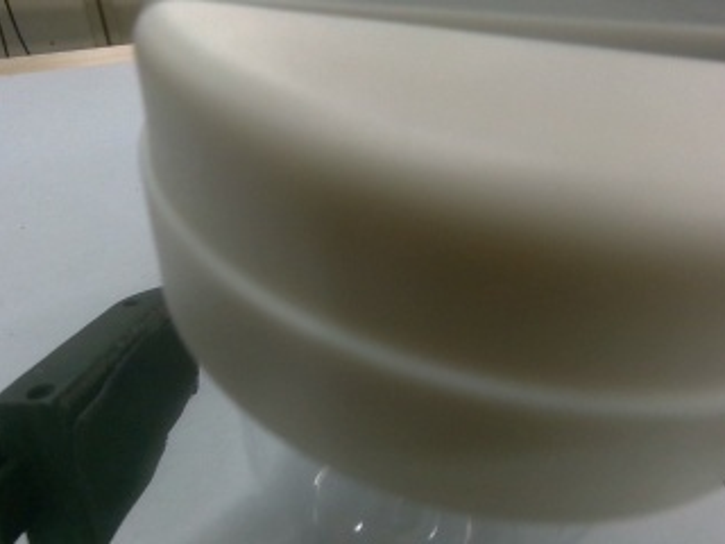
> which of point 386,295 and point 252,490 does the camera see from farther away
point 252,490
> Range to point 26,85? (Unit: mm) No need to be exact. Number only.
299
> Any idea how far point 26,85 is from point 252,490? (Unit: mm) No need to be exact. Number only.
298
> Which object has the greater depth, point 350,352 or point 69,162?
point 69,162
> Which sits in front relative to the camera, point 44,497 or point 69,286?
point 44,497
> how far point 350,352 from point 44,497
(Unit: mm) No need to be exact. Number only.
35
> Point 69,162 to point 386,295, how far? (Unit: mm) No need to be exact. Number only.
236
